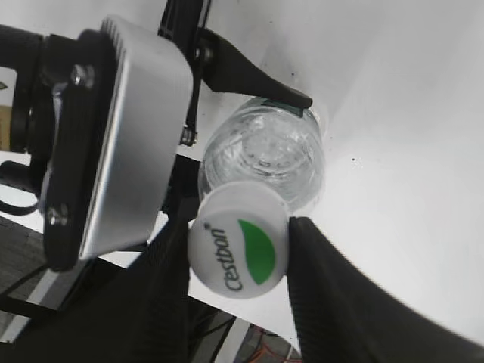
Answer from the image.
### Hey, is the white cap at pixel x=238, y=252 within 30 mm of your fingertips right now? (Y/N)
Y.

